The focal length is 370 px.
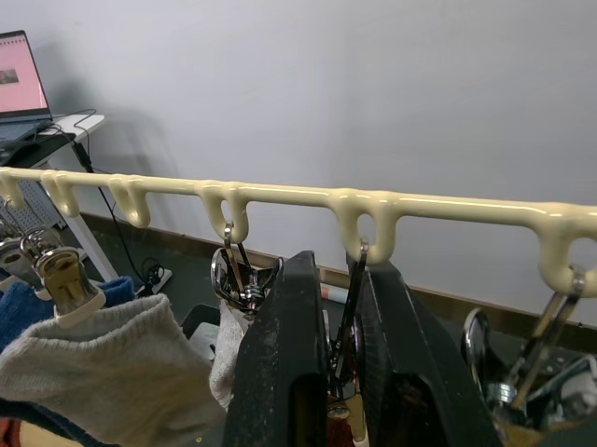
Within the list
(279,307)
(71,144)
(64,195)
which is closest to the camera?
(279,307)

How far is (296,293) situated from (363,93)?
797 mm

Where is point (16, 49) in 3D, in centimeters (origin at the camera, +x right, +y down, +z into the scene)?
(-78.2, -47.4, 98.8)

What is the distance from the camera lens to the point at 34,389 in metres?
0.165

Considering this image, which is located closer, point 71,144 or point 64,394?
point 64,394

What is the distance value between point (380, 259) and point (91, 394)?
17.9 centimetres

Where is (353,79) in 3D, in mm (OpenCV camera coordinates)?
(115, -310, 792)

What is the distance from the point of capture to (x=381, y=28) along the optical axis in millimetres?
714

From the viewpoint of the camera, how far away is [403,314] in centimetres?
7.1

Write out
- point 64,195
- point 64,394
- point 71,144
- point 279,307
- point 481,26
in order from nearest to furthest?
1. point 279,307
2. point 64,195
3. point 64,394
4. point 481,26
5. point 71,144

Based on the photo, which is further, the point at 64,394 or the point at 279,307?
the point at 64,394

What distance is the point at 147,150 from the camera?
3.798 ft

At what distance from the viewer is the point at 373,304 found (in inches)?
2.98

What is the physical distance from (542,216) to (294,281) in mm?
51

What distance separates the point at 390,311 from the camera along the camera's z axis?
71mm

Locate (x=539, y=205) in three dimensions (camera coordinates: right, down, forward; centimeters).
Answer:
(4.8, -0.3, 7.2)

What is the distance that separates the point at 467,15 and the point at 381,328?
76.1 cm

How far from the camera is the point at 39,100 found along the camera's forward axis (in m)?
1.023

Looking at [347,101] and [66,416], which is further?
[347,101]

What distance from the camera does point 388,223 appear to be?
8.2 centimetres

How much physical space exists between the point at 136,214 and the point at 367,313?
8.1cm

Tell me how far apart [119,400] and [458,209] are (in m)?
0.206

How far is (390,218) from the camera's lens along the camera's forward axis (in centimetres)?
8.1
